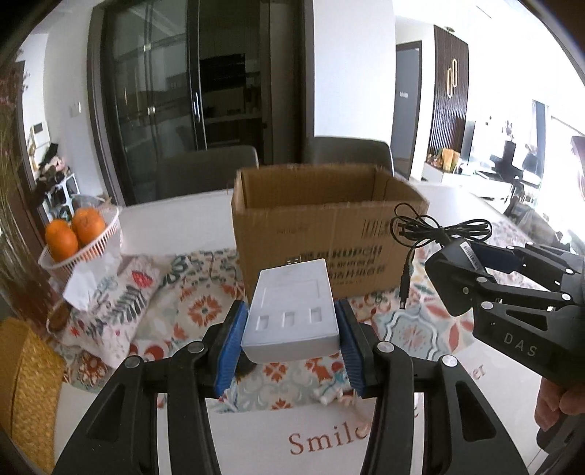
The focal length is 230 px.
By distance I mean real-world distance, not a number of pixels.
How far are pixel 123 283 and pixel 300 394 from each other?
0.921 feet

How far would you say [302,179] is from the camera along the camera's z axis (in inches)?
13.38

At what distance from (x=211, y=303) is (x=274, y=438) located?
0.686ft

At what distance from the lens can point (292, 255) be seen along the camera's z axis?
245 millimetres

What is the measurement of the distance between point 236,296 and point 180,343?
0.11 metres

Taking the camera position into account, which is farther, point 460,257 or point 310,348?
point 460,257

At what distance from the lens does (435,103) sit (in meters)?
1.86

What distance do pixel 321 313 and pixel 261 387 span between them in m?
0.17

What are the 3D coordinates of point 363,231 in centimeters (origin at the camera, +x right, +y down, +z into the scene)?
(8.1, -1.9, 23.9)

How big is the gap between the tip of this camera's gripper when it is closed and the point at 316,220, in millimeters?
114

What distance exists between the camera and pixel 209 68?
2337mm

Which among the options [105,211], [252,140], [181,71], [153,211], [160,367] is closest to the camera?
[160,367]

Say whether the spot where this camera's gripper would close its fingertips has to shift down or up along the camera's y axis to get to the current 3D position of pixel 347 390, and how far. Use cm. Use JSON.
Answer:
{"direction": "down", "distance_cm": 11.6}

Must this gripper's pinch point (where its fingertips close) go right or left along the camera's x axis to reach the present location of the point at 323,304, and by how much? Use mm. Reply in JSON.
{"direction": "right", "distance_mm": 18}

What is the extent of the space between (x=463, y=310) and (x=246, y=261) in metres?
0.21

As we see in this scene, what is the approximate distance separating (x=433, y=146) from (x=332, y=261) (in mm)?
2954

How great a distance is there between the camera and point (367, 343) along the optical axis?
0.266ft

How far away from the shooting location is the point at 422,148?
93.11 inches

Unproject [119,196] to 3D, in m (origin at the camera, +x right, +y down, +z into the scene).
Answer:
(-1.342, -0.406, 1.356)

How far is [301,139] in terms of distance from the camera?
142.6 cm

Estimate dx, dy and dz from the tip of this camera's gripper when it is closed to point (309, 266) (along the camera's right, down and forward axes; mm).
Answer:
(13, -23, 20)

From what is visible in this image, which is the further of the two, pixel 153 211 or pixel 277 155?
pixel 277 155

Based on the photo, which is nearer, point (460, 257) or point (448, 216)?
point (460, 257)

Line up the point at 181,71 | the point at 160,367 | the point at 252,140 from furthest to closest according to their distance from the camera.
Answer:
the point at 252,140, the point at 181,71, the point at 160,367

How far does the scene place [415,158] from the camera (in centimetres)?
254.2

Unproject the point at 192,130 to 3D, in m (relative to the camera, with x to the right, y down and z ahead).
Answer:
(-0.661, -0.798, 1.273)

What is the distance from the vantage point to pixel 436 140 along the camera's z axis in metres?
2.17
